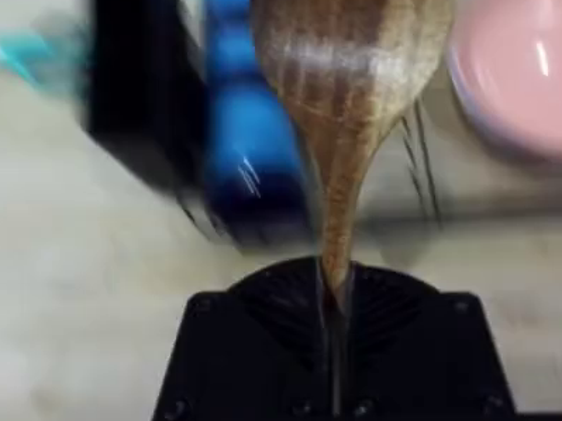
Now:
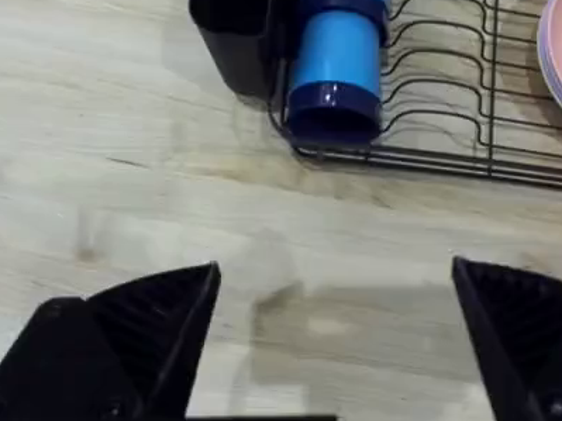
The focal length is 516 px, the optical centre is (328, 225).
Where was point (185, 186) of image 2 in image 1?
[124, 300]
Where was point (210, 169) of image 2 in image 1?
[149, 277]
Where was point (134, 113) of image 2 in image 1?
[65, 235]
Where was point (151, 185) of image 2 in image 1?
[89, 305]
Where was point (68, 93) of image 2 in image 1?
out of view
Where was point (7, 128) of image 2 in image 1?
out of view
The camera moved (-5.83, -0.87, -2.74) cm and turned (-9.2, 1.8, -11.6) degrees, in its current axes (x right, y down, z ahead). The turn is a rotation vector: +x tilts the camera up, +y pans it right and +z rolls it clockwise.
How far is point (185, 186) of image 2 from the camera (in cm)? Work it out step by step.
Match in image 1: (124, 300)
Lens distortion: small
Without the rotation = (124, 300) rotated by (9.2, -1.8, 11.6) degrees = (103, 173)
Parallax in x = 103 - 185 = -82 px
Pixels from centre = 103 - 328 = -225 px
Depth = (focal length * move right - pixels from centre * move ahead) / parallax = (516 * (-5.83) - (-225) * (-2.74)) / (-82) = (-3008.28 - 616.5) / (-82) = -3624.78 / (-82) = 44.2 cm
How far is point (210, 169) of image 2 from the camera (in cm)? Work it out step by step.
Match in image 1: (149, 277)
Lens distortion: small
Without the rotation = (149, 277) rotated by (9.2, -1.8, 11.6) degrees = (132, 155)
Parallax in x = 132 - 210 = -78 px
Pixels from centre = 132 - 328 = -196 px
Depth = (focal length * move right - pixels from centre * move ahead) / parallax = (516 * (-5.83) - (-196) * (-2.74)) / (-78) = (-3008.28 - 537.04) / (-78) = -3545.32 / (-78) = 45.5 cm
